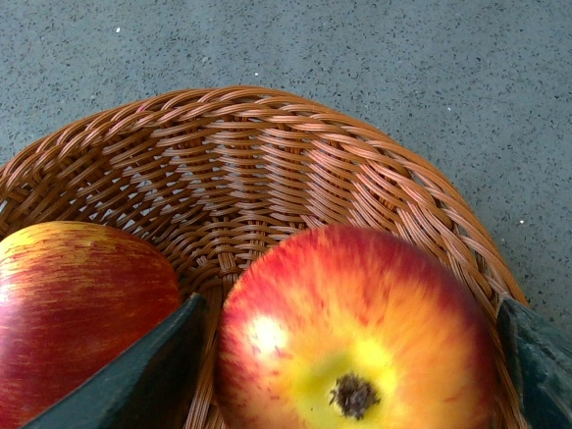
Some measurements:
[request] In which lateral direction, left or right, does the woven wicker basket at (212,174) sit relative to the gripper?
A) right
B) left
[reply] B
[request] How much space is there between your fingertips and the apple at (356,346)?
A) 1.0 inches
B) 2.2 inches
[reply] A
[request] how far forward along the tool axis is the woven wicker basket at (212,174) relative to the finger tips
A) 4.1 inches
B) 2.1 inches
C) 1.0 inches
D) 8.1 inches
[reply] A
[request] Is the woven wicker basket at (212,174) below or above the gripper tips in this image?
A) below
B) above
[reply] B
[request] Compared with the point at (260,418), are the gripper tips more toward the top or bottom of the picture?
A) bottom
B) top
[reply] B
